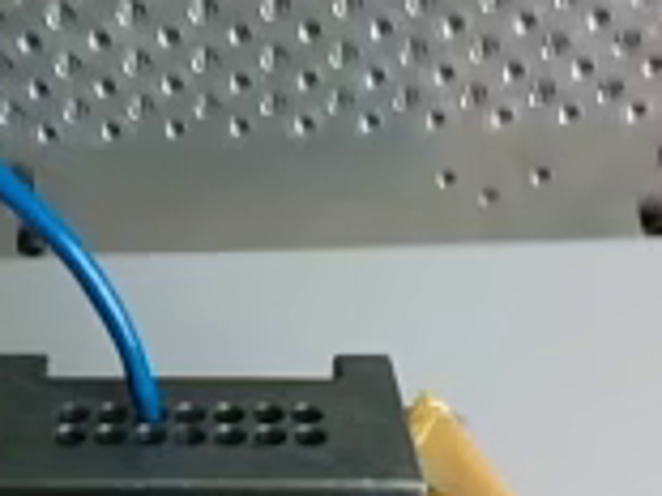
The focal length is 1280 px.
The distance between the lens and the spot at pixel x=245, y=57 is 373 millimeters.
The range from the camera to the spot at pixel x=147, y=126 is 393 millimeters.
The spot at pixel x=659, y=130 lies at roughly 416 millimeters from the camera.
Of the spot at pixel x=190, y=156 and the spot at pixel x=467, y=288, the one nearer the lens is the spot at pixel x=190, y=156.
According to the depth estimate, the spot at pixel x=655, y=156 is 426 millimeters from the camera.
